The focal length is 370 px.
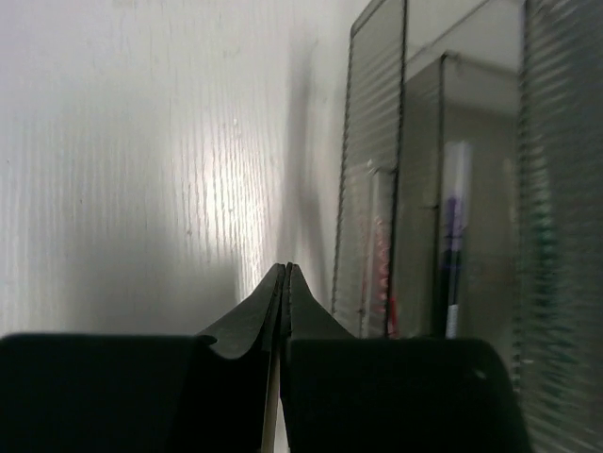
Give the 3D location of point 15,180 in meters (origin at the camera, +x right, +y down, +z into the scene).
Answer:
(-0.146, -0.026, 0.186)

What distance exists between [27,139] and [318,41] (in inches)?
7.00

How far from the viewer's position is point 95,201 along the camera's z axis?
197 millimetres

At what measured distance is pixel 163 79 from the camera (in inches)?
8.24

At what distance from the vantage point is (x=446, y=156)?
198mm

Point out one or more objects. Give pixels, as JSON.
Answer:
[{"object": "box", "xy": [424, 189]}]

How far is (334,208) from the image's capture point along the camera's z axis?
239mm

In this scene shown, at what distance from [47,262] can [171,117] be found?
0.102 m

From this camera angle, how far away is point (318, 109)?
23.8 cm

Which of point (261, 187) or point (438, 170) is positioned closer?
point (438, 170)

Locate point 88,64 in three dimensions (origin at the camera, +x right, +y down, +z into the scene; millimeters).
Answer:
(-116, -90, 197)

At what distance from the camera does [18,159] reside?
18.7 cm

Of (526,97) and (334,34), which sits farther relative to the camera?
(334,34)

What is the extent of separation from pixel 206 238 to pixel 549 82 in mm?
181

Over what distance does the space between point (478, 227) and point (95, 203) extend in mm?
203

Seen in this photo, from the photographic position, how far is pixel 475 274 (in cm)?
19.0

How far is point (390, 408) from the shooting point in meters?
0.030

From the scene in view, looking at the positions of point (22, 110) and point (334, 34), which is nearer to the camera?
point (22, 110)
